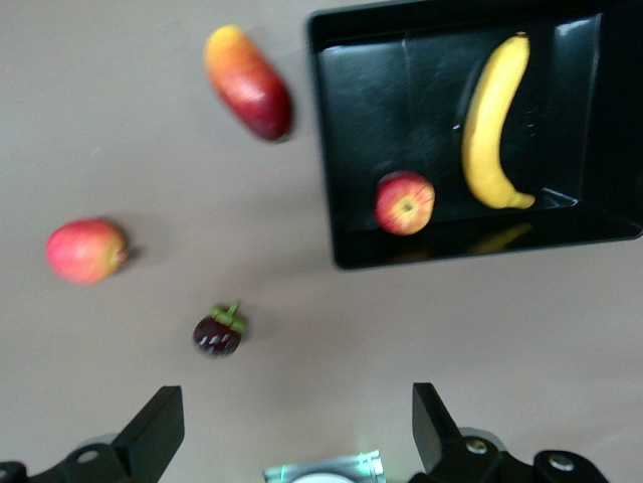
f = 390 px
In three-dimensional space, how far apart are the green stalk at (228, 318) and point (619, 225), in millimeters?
464 mm
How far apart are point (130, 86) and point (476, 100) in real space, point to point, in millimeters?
384 mm
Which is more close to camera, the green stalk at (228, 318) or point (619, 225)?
Point (619, 225)
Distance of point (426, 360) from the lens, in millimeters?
569 mm
